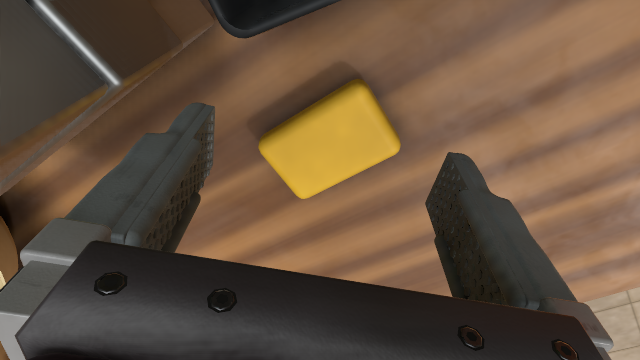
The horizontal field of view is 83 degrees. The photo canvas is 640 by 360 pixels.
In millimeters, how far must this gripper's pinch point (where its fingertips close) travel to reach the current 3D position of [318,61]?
111

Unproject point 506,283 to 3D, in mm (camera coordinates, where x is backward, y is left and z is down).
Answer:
(-93, -48, 27)

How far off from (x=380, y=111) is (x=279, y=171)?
0.084 m

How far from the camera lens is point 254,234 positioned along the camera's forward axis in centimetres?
33.3

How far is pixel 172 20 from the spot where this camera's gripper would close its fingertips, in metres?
0.112

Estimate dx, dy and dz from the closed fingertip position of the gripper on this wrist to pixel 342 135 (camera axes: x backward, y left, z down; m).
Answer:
(-0.092, -0.012, -0.021)

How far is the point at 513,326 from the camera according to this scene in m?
0.067

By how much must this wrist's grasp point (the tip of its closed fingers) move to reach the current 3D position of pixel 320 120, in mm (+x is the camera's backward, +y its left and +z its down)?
(-87, 3, -30)

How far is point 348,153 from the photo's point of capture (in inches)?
9.94

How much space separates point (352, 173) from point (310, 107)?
5.6 cm

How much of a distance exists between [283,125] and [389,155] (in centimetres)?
7.7

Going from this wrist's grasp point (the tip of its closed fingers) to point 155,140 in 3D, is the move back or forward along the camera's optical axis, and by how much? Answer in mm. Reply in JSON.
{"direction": "back", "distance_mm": 42}

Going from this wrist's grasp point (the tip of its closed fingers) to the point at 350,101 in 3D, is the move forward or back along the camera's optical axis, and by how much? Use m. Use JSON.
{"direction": "forward", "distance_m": 0.078}

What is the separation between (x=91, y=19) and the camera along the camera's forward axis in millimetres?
132

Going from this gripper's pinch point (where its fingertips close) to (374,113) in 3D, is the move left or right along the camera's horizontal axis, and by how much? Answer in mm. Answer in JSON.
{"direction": "right", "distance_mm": 32}

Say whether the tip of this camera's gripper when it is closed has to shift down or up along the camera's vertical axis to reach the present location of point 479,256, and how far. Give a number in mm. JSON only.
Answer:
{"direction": "down", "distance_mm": 33}

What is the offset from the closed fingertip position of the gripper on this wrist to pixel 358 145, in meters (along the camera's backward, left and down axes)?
(-0.095, -0.023, -0.014)

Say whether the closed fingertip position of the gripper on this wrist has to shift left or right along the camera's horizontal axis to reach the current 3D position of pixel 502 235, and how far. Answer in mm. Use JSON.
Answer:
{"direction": "right", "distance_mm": 51}

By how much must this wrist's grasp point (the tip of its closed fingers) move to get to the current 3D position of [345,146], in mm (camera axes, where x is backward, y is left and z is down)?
(-96, -14, -14)

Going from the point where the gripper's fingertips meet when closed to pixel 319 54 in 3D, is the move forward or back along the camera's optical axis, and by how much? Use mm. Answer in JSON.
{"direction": "forward", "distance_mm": 85}
